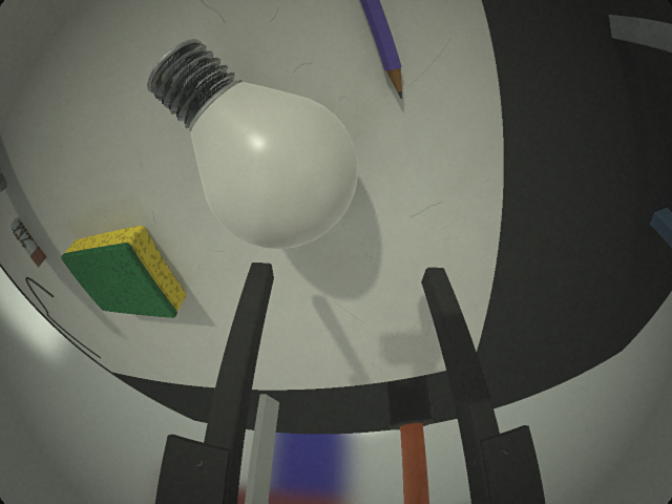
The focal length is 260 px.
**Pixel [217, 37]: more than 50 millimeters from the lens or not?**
yes

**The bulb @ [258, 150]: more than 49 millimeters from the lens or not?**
yes

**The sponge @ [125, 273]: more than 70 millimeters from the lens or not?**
yes

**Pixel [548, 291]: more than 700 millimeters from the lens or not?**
yes

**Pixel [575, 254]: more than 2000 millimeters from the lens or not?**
no

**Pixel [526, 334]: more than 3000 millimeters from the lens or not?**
no

